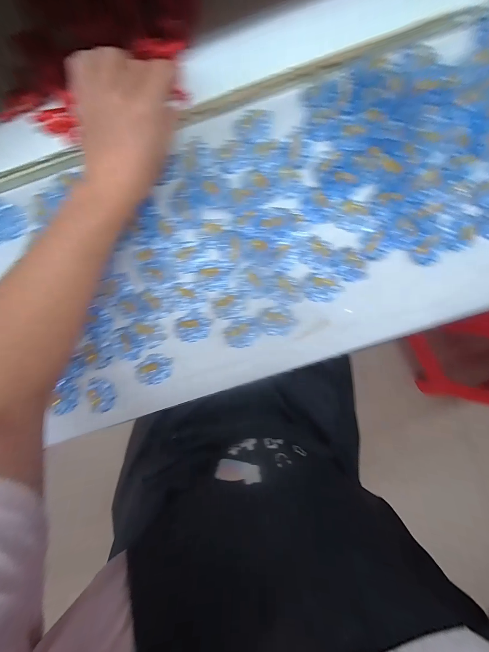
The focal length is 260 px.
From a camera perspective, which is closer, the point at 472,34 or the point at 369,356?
the point at 472,34

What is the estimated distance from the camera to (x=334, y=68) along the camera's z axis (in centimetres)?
25.5

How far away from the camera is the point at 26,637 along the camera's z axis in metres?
0.142

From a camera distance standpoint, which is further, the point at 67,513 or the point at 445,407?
the point at 445,407

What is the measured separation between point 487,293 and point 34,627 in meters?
0.433

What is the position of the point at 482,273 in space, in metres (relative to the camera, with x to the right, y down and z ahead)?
(0.239, -0.053, 0.266)

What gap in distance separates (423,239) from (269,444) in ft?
0.873

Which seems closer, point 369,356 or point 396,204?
point 396,204

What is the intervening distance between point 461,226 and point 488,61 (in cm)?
15.4

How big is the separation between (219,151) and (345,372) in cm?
34.5

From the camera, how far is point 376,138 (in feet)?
0.845

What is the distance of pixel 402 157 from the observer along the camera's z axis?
0.828ft

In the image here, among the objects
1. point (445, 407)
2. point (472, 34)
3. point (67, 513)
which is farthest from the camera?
point (445, 407)

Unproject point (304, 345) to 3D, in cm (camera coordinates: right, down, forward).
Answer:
(6.5, 2.1, 28.5)

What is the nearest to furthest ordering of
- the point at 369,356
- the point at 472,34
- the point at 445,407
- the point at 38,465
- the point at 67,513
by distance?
1. the point at 38,465
2. the point at 472,34
3. the point at 67,513
4. the point at 445,407
5. the point at 369,356

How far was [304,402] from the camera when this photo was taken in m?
0.365

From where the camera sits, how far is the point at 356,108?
259 millimetres

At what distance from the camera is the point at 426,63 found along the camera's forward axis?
25.6 centimetres

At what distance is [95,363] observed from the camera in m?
0.293

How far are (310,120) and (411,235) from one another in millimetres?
155

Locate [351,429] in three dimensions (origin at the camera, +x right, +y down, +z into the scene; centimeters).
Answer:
(16.3, 15.8, 40.4)

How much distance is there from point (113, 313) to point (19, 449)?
0.462ft

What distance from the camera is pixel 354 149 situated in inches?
10.33
